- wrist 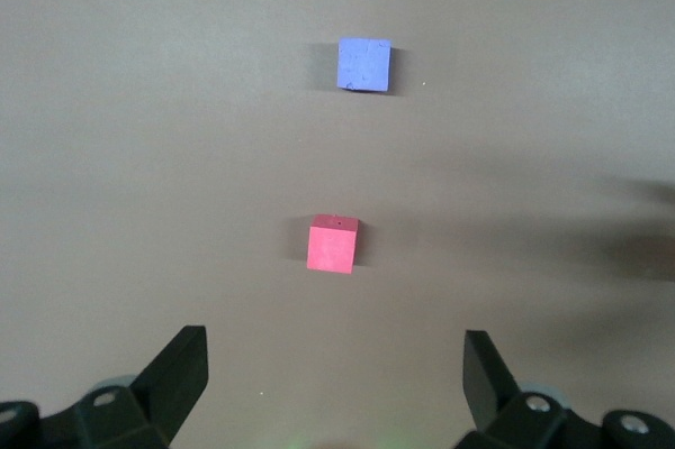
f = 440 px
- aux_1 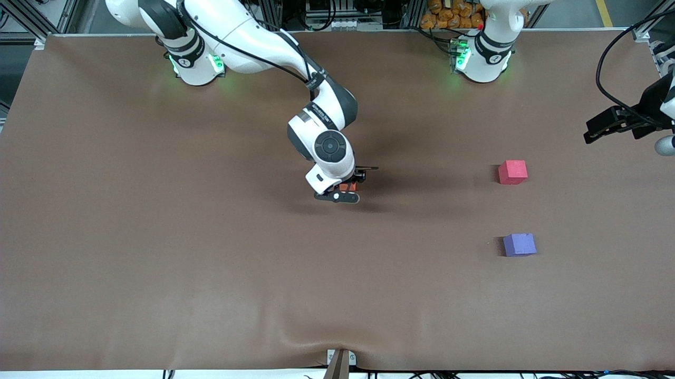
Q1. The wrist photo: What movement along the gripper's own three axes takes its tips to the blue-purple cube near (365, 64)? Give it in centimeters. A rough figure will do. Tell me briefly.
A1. Estimate: 1 cm right, 18 cm up and 37 cm forward.

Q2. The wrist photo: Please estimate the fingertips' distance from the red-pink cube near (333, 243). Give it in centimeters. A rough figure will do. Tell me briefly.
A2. Close to 41 cm.

